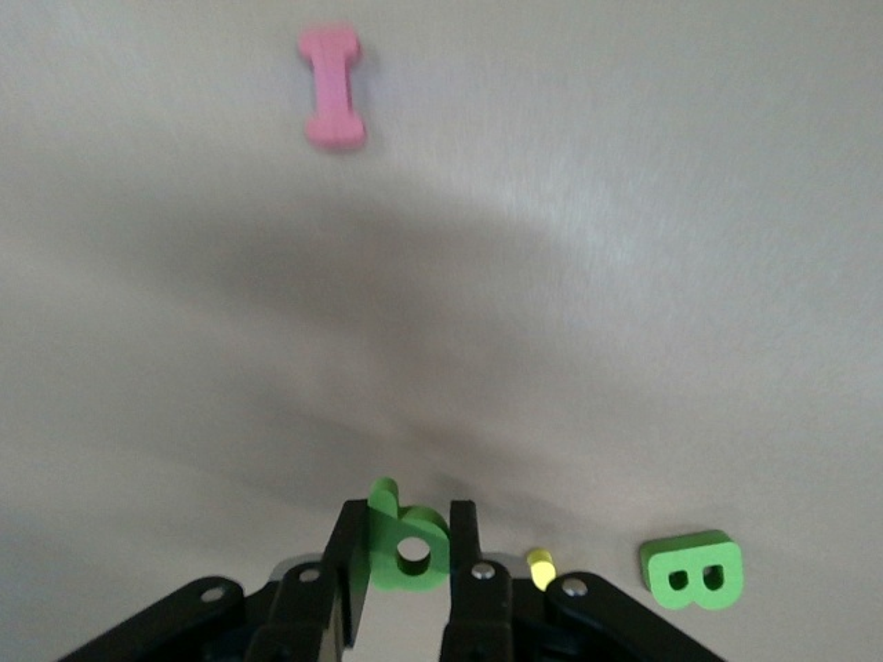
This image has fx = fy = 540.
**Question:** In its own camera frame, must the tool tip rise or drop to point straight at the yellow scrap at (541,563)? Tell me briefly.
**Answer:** Move down in the image.

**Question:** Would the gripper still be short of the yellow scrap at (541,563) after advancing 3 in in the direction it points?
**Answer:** No

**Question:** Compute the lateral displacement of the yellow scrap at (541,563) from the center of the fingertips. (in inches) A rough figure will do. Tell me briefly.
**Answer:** From here, 2 in to the right.

